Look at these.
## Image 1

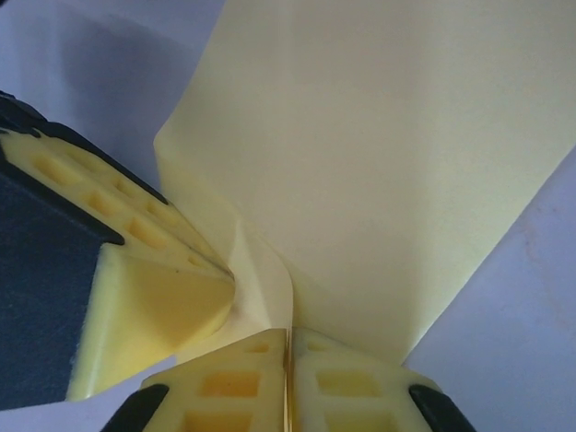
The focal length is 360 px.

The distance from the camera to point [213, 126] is four inches.
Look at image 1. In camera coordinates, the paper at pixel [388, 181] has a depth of three inches.
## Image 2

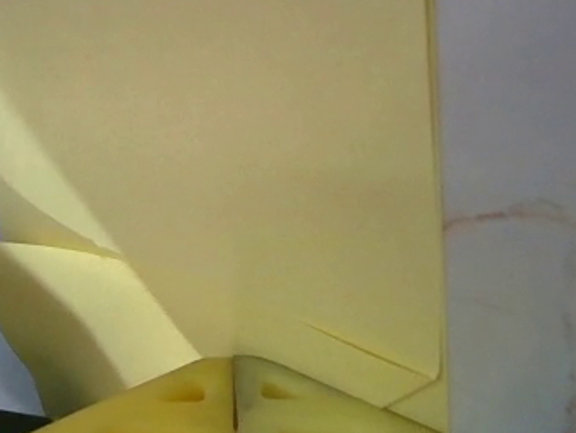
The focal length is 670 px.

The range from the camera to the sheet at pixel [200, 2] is three inches.
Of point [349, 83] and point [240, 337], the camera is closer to point [349, 83].
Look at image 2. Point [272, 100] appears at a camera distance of three inches.
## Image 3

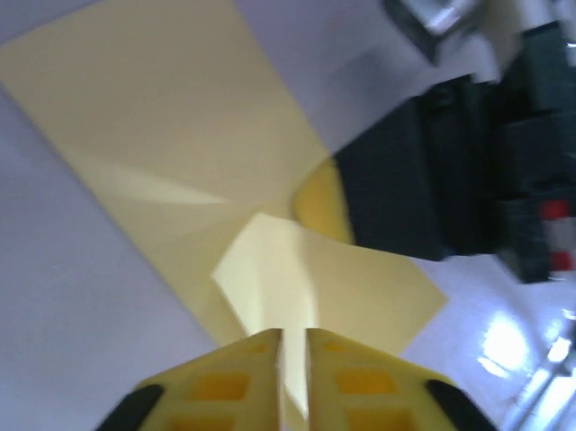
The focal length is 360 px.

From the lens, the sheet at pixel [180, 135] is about six inches away.
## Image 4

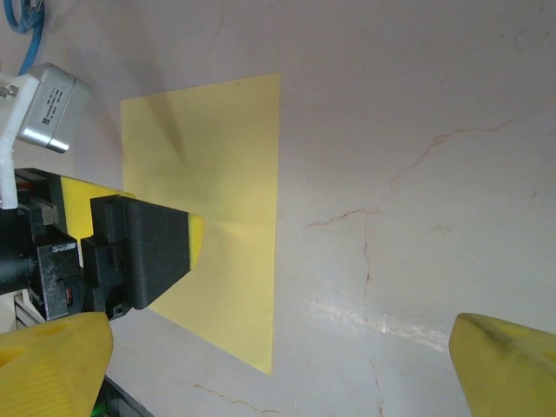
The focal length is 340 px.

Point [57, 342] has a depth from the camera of three inches.
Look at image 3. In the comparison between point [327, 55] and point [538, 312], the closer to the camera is point [327, 55].
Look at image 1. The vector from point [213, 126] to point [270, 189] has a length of one inch.
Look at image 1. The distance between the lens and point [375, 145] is three inches.
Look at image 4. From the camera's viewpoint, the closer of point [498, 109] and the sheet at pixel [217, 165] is point [498, 109].
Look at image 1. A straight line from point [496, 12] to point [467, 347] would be three inches long.
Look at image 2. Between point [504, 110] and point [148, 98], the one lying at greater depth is point [148, 98].
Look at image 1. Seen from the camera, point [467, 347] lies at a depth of three inches.
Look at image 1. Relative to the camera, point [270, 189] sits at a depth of four inches.
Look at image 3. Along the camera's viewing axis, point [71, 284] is five inches out.
